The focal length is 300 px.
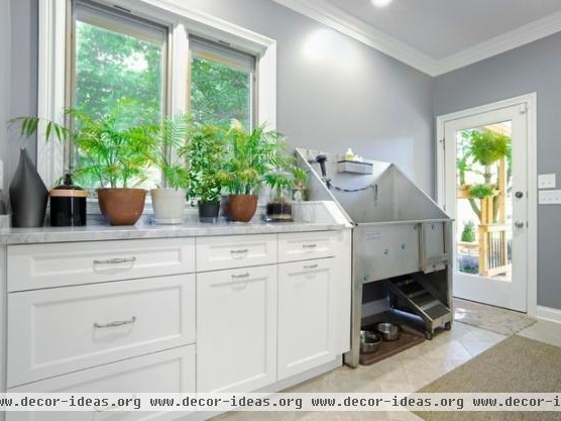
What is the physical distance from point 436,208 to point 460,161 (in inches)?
45.3

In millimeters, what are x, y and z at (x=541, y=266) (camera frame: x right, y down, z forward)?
(2353, 500, 2679)

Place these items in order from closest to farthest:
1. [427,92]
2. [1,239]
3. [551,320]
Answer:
[1,239], [551,320], [427,92]

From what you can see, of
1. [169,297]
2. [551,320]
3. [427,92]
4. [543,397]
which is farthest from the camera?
[427,92]

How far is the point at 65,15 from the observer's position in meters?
1.56

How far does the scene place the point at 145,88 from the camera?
1857mm

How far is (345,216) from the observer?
184 cm

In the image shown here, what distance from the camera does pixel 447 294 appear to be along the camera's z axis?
247 centimetres

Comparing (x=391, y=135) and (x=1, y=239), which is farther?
(x=391, y=135)

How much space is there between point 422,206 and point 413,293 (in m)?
0.77

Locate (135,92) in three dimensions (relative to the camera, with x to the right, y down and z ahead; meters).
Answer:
(-0.88, -0.72, 1.82)

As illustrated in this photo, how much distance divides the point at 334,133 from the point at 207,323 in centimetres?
192

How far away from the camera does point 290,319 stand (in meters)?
1.56

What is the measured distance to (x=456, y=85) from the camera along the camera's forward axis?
3325 millimetres

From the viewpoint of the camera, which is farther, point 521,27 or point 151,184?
point 521,27

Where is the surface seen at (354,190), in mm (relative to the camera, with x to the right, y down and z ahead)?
(663, -181, 2662)

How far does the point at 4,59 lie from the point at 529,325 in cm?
388

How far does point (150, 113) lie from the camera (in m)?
1.84

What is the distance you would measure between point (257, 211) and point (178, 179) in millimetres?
635

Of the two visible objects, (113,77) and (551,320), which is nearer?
(113,77)

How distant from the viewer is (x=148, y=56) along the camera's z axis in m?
1.88

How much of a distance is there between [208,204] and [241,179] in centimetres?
24

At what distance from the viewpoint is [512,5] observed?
2446 mm
